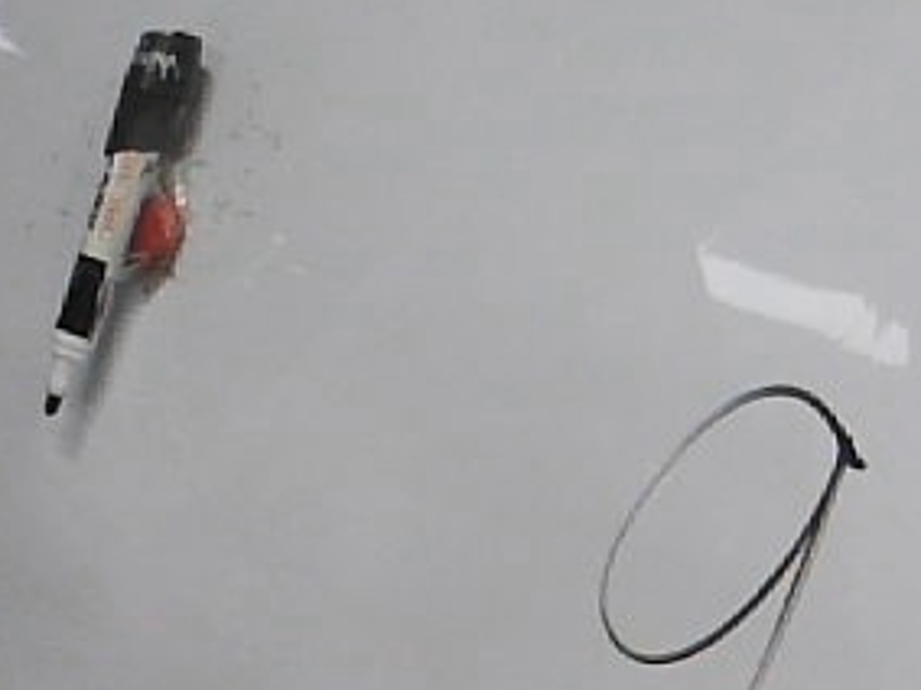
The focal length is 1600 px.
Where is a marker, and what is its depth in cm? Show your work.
Pixel: (161, 86)
Edge pixels: (77, 378), (175, 34)
Size in pixels = sqrt((175 - 77)**2 + (378 - 34)**2) = 358 px
Real size ~ 12.3 cm
Distance from the camera = focal length * real size / size in pixels = 1600 * 12.3 / 358 = 55.0 cm
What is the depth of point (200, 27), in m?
0.57
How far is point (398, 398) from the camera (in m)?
0.51
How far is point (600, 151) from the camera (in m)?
0.47
